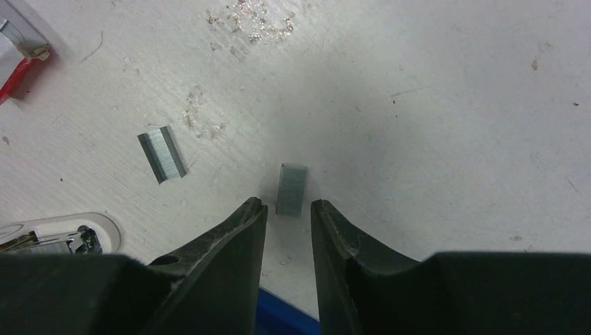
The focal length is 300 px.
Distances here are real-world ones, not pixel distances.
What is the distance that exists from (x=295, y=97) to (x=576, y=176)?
0.142 m

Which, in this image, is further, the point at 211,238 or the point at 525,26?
the point at 525,26

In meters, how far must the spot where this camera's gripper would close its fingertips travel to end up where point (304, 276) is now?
0.048

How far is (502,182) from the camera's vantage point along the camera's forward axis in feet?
0.487

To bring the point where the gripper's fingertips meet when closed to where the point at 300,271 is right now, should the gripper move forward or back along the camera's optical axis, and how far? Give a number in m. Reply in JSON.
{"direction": "forward", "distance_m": 0.019}

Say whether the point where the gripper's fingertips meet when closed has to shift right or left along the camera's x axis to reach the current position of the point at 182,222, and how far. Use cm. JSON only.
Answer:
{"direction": "left", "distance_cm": 5.6}

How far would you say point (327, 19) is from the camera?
130mm

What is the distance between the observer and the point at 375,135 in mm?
144

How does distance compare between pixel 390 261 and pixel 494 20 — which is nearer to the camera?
pixel 390 261

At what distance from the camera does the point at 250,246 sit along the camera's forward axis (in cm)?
10.1

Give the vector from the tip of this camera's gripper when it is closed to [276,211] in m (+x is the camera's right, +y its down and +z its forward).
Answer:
(-0.006, 0.005, 0.008)

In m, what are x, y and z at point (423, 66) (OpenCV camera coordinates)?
(0.058, -0.045, 0.134)

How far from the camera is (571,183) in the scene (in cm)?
14.7

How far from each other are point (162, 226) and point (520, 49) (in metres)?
0.192

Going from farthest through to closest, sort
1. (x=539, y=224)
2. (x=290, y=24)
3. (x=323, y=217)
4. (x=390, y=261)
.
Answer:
(x=539, y=224), (x=290, y=24), (x=323, y=217), (x=390, y=261)

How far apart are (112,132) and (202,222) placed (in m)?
0.063

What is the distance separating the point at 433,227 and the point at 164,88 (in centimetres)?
15.1

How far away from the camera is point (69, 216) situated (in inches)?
6.38

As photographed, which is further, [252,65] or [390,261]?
[252,65]

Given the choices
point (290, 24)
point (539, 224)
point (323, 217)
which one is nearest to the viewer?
point (323, 217)

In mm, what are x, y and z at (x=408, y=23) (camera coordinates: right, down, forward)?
(49, -62, 129)

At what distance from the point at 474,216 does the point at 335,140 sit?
8.3 centimetres

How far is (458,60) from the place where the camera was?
133mm

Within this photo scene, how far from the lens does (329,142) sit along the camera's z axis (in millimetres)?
146

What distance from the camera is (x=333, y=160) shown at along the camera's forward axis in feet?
0.488

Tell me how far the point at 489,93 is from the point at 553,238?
87mm

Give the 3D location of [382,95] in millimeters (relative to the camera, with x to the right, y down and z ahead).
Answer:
(41, -33, 139)
